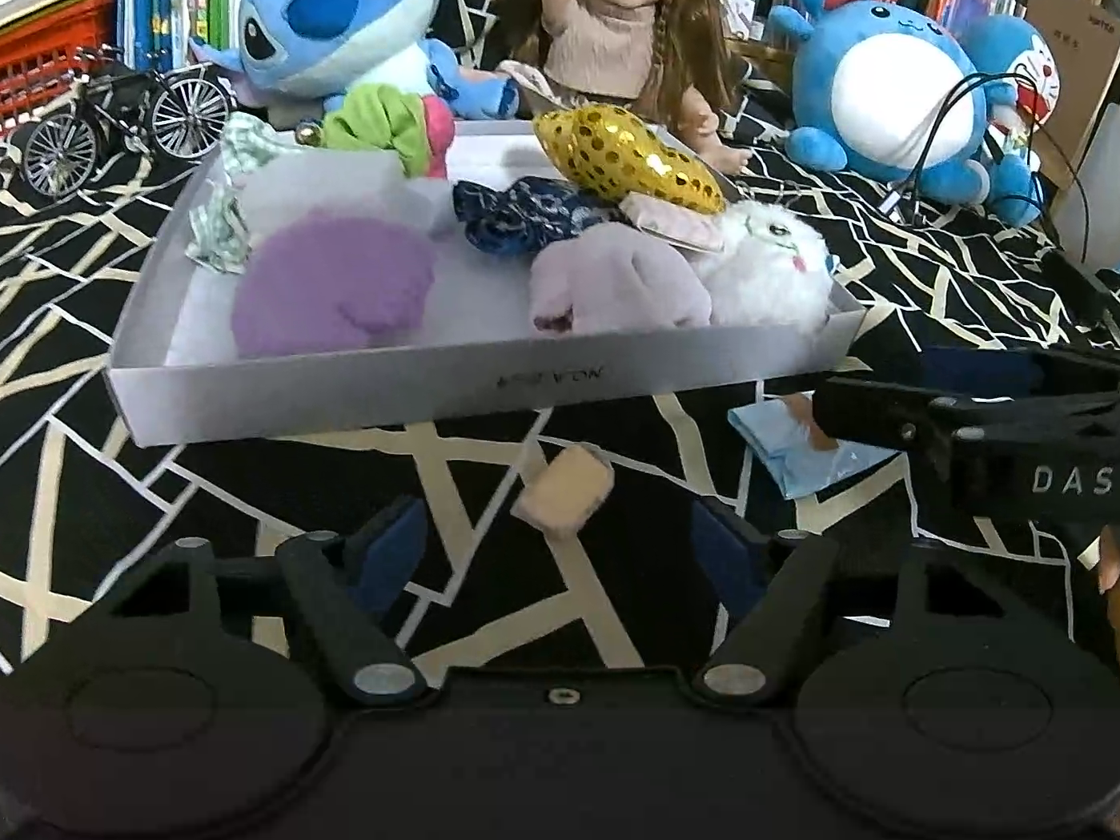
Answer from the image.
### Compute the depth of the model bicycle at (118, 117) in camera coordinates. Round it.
33 cm

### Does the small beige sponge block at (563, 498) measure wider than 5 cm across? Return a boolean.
False

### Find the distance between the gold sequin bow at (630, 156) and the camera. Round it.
25 cm

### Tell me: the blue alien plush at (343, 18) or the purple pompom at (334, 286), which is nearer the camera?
The purple pompom

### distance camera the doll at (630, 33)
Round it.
42 cm

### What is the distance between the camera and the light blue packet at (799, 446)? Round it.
20 cm

